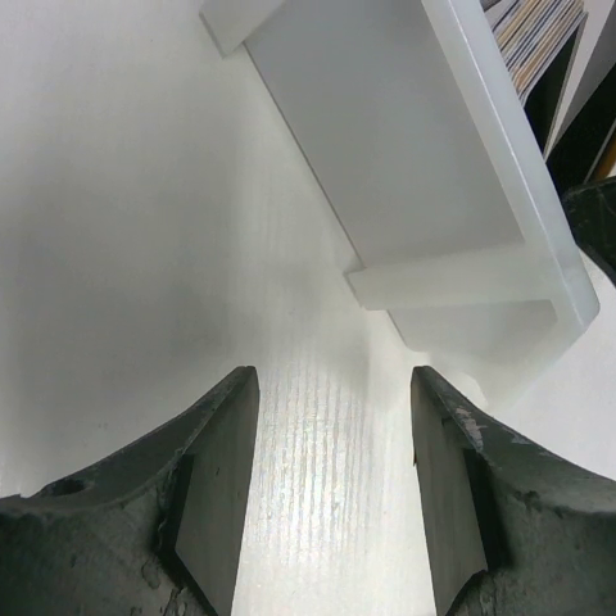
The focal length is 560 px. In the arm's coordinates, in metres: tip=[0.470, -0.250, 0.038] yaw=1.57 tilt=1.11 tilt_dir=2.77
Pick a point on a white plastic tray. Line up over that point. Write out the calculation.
White plastic tray: at (383, 69)
Spot straight below the gripper: (282, 377)
Offset right in the image ≈ -0.003 m
Offset up in the image ≈ 0.075 m
Image right, in the arm's axes = (cos(yaw), sin(yaw)) = (cos(1.57), sin(1.57)) = (0.001, 1.000)
Image up, in the arm's axes = (-sin(yaw), cos(yaw)) = (-1.000, 0.001)
Move = offset right * image right + offset up * image up = -0.003 * (0.001, 1.000) + 0.075 * (-1.000, 0.001) = (-0.075, -0.003) m
Target = tip + move = (0.470, -0.250) + (-0.075, -0.003) = (0.395, -0.253) m
Distance to move = sqrt((-0.075)^2 + (-0.003)^2) = 0.075 m
Lined up before the move (within 0.02 m)? 0.075 >= 0.02, so no
